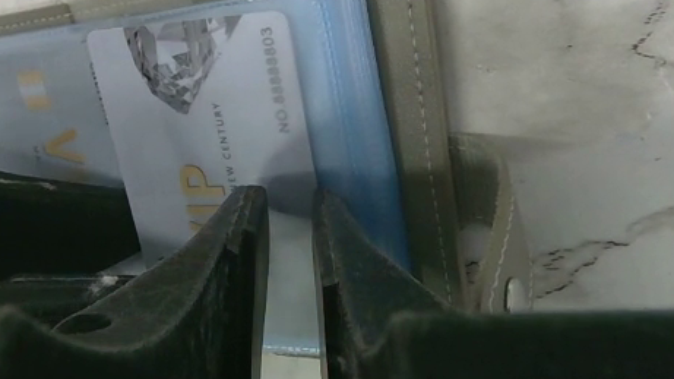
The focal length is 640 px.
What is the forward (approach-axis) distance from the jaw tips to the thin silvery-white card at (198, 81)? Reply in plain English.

Along the tool axis, the thin silvery-white card at (198, 81) sits beyond the tool tip by 24 millimetres.

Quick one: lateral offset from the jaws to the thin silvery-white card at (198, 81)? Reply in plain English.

The off-center distance of the thin silvery-white card at (198, 81) from the gripper centerline is 22 millimetres to the left.

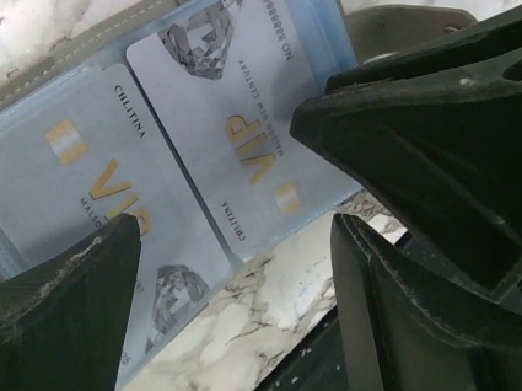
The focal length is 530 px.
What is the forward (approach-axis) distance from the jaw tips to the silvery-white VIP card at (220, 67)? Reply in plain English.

Along the tool axis, the silvery-white VIP card at (220, 67) sits beyond the tool tip by 52 millimetres.

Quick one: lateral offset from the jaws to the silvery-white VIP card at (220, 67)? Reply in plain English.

The off-center distance of the silvery-white VIP card at (220, 67) from the gripper centerline is 6 millimetres to the left.

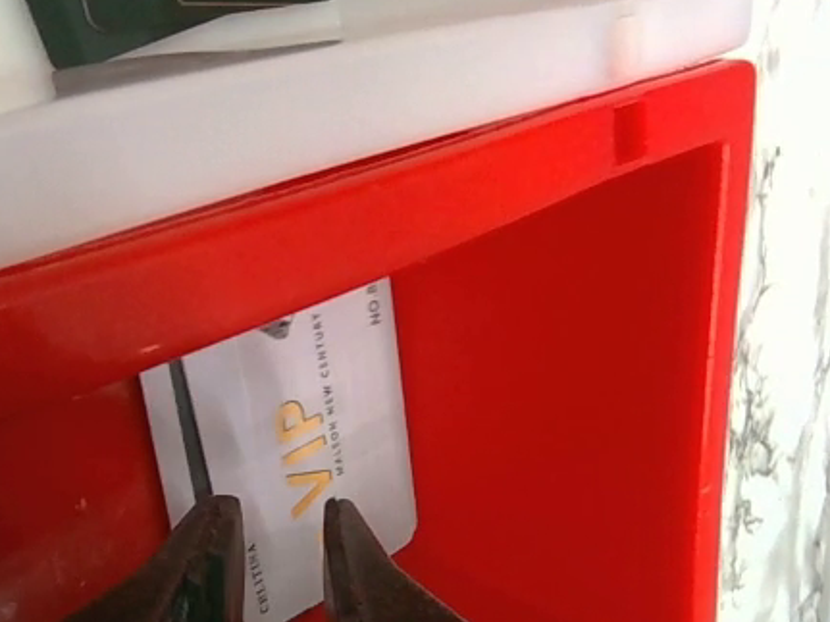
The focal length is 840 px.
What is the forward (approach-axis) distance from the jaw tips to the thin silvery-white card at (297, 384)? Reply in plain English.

Along the tool axis, the thin silvery-white card at (297, 384) sits beyond the tool tip by 36 millimetres.

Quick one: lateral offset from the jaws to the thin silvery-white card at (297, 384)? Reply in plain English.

The off-center distance of the thin silvery-white card at (297, 384) from the gripper centerline is 2 millimetres to the right.

